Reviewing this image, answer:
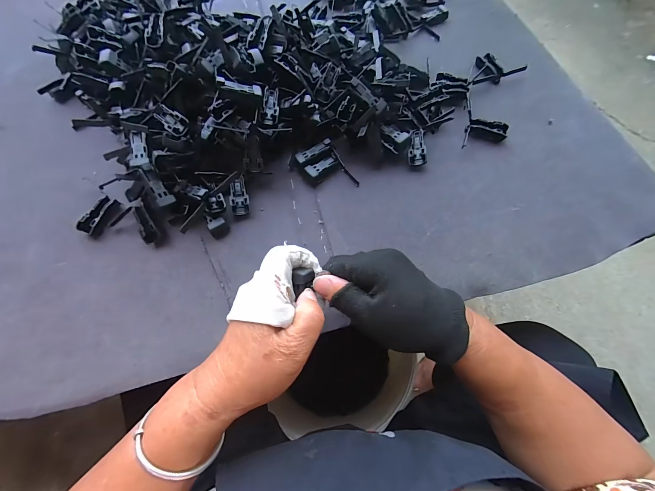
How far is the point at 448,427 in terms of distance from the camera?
0.320 m

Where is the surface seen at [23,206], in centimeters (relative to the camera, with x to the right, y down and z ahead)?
(-35.4, -4.5, 33.7)

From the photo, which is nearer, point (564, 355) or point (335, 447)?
point (335, 447)

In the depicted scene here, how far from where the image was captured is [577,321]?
783 mm

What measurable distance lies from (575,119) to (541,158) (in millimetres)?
89

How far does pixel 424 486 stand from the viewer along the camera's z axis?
0.586 feet

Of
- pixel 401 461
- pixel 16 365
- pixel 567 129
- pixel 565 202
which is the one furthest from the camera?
pixel 567 129

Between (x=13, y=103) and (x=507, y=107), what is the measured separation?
69.1cm

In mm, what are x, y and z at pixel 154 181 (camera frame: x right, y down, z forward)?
(-177, -65, 295)

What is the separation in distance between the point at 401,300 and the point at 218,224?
21.3cm

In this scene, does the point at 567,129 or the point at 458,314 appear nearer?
the point at 458,314

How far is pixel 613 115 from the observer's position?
108.3 cm

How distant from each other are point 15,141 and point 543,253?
660 mm

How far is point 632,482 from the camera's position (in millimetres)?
212

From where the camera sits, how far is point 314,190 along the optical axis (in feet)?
1.129

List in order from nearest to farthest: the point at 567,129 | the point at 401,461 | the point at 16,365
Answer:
the point at 401,461, the point at 16,365, the point at 567,129

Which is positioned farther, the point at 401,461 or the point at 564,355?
the point at 564,355

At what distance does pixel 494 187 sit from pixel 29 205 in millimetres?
548

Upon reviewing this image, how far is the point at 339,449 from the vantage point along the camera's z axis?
8.51 inches

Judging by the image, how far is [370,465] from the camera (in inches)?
7.89

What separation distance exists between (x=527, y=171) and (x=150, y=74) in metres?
0.463

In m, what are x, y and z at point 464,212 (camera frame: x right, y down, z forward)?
(0.157, -0.037, 0.333)

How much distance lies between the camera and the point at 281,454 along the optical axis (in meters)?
0.223
